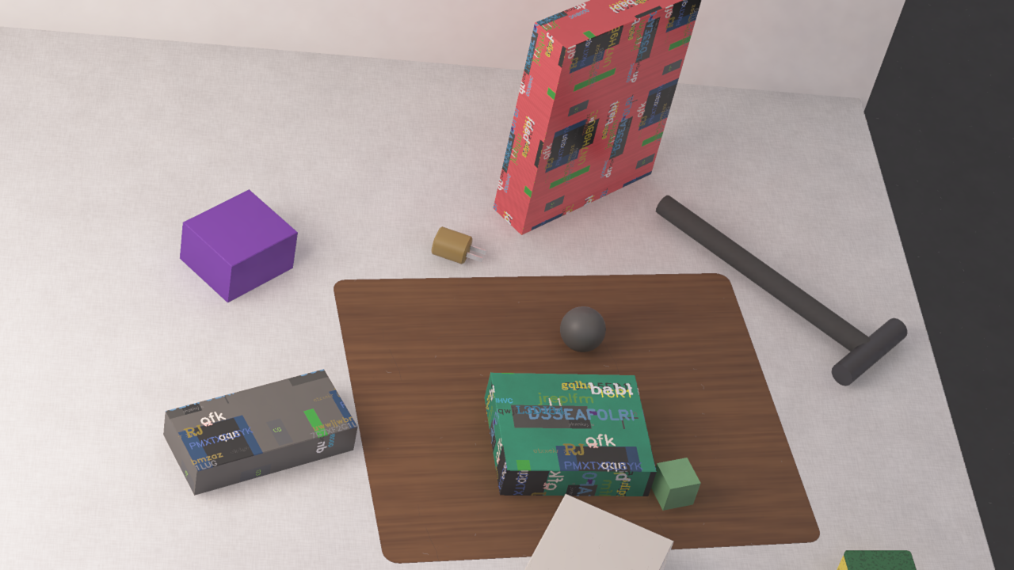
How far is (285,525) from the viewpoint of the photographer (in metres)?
2.096

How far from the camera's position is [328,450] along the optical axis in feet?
7.073

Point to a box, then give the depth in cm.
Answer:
[569, 435], 218.4 cm

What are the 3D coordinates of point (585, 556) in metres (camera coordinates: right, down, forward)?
(0.075, 0.259, 2.063)

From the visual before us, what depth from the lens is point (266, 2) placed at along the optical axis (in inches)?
100.26

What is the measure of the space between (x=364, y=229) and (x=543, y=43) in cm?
30.2

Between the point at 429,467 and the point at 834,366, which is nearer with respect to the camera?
the point at 429,467

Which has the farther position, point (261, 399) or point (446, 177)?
point (446, 177)

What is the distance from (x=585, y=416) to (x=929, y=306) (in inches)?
58.72

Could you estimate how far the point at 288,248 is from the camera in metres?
2.310

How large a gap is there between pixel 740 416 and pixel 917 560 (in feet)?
0.794

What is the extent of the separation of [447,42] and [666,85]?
1.020 ft

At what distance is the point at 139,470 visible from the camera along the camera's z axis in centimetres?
211.3

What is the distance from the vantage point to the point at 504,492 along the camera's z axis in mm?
2164

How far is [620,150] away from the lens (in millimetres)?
2465

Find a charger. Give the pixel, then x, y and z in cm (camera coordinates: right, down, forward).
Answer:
(455, 246), at (-5.7, -4.2, 237.4)

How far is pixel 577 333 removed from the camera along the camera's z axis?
2.293 m

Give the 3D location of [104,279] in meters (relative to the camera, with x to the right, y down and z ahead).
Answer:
(-0.424, -0.005, 2.284)

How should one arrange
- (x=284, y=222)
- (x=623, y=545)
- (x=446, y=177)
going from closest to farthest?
1. (x=623, y=545)
2. (x=284, y=222)
3. (x=446, y=177)
